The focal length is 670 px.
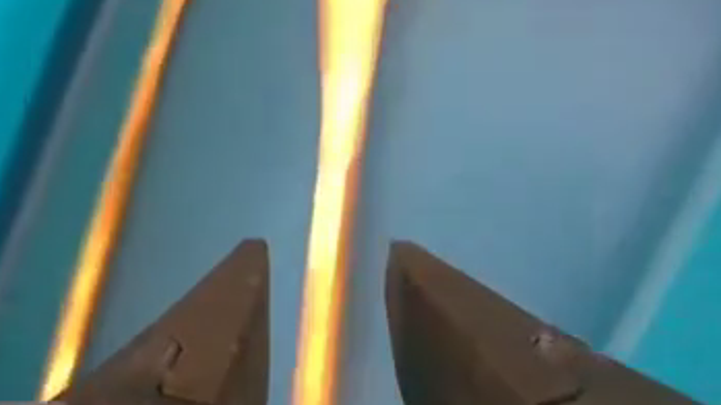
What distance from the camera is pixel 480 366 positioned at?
0.241 ft

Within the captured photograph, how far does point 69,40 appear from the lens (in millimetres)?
175

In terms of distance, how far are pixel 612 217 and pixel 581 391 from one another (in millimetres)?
124

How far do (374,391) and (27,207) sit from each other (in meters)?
0.12

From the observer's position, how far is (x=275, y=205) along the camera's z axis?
18.6 cm

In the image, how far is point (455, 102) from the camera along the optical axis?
0.18 meters

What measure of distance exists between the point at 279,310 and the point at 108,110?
7.6 centimetres

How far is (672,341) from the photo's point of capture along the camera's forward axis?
0.595 ft

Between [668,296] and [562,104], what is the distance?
0.180 ft

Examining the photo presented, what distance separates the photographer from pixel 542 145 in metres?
0.18

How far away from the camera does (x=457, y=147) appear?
0.592ft

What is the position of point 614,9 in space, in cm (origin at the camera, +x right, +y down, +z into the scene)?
(6.2, -4.8, 17.2)

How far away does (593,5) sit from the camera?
0.17m

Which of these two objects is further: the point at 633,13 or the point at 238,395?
the point at 633,13

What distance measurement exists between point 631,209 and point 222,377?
0.14 m

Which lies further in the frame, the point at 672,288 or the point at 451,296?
the point at 672,288

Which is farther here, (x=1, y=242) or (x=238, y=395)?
(x=1, y=242)

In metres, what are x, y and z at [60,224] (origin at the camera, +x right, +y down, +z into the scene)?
(-0.090, 0.007, 0.191)

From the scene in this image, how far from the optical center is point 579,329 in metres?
0.18

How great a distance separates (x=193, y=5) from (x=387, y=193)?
7.5cm

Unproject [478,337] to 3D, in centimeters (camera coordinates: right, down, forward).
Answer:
(1.2, 1.4, 7.6)
